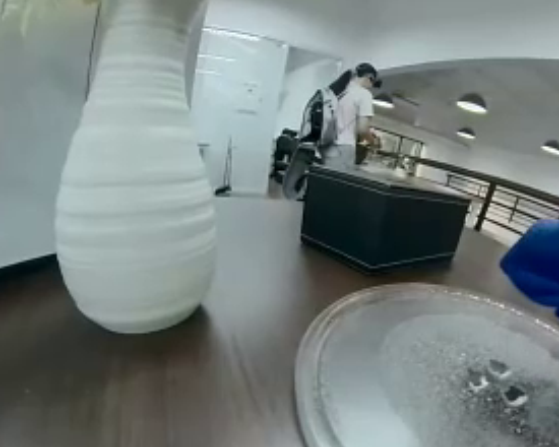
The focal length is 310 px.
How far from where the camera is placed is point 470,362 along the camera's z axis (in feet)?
0.53

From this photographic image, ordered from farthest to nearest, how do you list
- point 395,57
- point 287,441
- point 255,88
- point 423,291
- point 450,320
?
1. point 255,88
2. point 395,57
3. point 423,291
4. point 450,320
5. point 287,441

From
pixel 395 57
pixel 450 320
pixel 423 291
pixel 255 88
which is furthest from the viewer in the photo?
pixel 255 88

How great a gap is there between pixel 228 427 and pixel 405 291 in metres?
0.19

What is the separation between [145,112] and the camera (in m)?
0.18

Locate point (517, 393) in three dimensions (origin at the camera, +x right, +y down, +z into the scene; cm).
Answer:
(14.5, 9.9, 13.0)

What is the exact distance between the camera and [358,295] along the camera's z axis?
23.9 cm

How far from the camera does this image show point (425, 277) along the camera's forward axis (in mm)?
324

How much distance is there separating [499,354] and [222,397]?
7.65 inches

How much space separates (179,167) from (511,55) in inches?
145.35

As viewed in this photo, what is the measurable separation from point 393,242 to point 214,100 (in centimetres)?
501.6

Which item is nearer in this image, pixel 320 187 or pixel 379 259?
pixel 379 259

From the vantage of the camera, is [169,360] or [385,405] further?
[169,360]

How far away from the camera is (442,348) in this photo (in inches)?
7.02

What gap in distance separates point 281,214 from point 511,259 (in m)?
0.41

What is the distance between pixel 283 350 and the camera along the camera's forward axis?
0.609 ft

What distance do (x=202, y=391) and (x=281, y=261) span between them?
7.70 inches

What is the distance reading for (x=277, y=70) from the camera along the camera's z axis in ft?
16.37

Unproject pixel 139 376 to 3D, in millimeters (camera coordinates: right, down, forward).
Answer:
(-82, 77, 160)

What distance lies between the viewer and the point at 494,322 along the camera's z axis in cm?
21.6

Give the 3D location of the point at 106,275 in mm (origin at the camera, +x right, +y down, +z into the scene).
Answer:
(-95, 22, 170)

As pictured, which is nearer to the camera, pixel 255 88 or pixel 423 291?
pixel 423 291

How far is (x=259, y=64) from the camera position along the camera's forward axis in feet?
16.15
